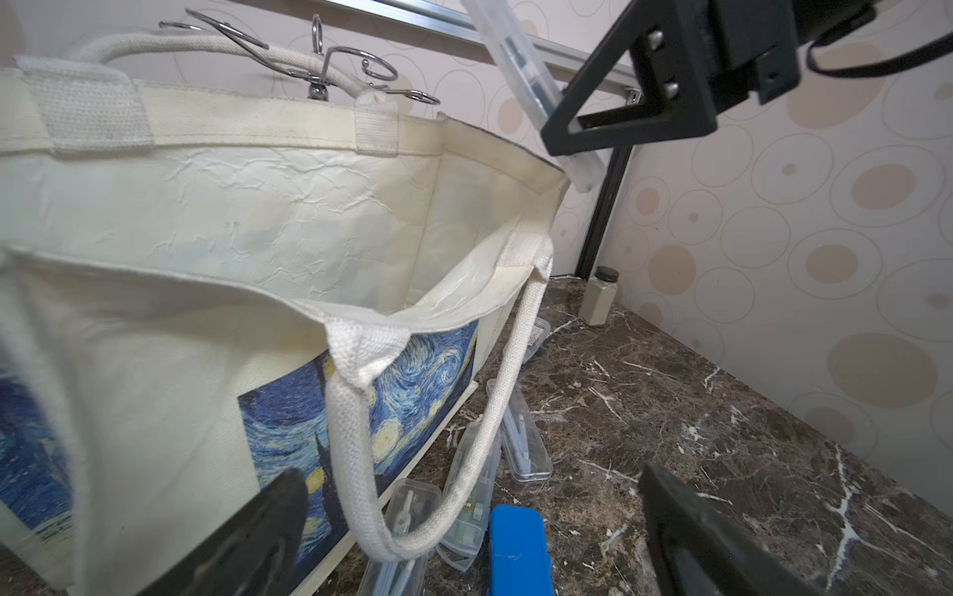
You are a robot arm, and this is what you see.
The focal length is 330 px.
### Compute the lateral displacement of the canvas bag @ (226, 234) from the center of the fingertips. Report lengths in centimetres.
left: 17.2 cm

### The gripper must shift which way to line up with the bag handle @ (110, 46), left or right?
left

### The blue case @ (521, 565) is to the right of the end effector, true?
yes

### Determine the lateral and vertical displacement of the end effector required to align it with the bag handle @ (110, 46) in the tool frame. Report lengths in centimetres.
left: 22.1 cm, up: 12.4 cm

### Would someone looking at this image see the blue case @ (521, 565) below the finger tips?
yes

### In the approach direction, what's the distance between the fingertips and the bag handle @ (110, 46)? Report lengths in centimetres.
18.5 cm

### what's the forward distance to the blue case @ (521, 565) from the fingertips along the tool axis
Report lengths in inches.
3.5 in

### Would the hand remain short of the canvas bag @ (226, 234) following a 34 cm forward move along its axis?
no

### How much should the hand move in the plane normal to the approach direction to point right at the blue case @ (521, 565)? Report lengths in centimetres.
right: 4.0 cm, down: 22.2 cm

